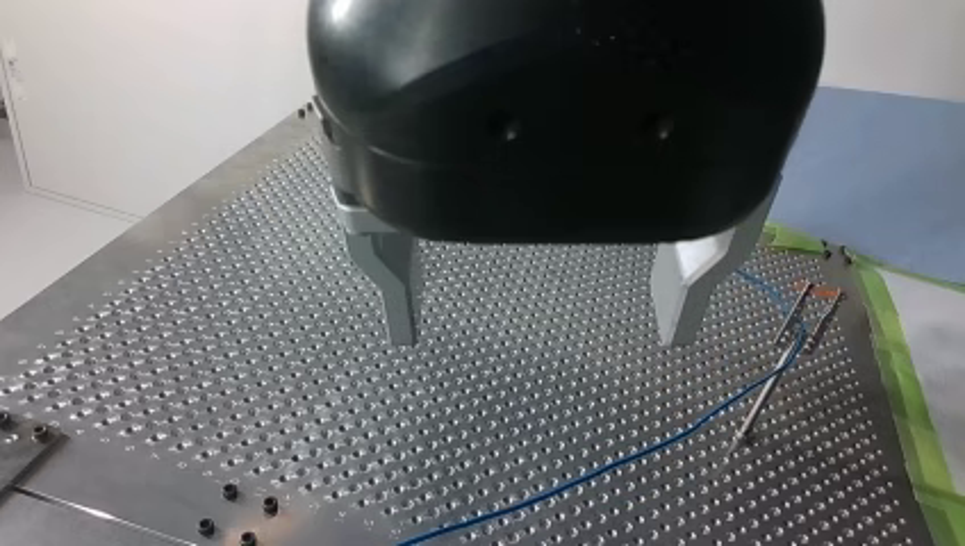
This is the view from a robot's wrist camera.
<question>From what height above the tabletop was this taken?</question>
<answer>0.42 m</answer>
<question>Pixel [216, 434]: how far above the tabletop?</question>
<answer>0.00 m</answer>
